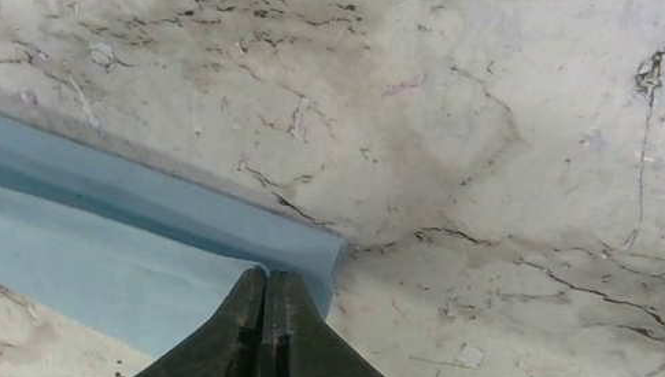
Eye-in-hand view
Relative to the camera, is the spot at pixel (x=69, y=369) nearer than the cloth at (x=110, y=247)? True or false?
False
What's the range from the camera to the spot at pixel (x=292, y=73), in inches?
6 in
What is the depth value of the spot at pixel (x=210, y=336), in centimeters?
10 cm
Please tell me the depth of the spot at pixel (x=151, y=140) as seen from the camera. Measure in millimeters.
167 mm
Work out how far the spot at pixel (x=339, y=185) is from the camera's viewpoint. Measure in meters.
0.15 m
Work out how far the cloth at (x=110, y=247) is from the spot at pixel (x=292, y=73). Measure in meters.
0.09 m
